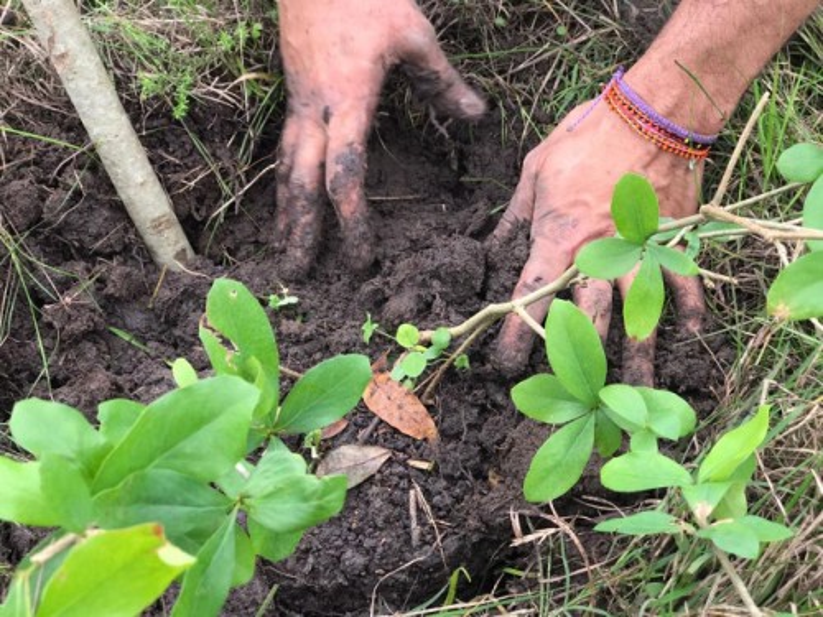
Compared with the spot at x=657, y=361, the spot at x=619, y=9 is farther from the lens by twelve centimetres.
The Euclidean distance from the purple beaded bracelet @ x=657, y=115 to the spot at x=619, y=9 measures eleven centimetres.
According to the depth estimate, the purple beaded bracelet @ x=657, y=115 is seventy-seven centimetres from the camera.
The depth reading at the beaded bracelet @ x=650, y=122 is seventy-seven centimetres.
